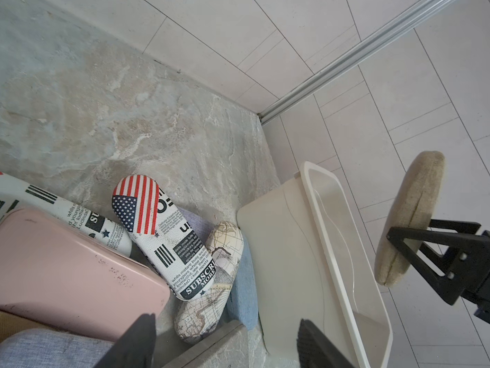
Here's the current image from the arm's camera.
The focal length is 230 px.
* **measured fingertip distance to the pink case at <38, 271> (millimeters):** 177
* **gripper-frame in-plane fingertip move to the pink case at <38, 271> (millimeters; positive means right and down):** -152, 51
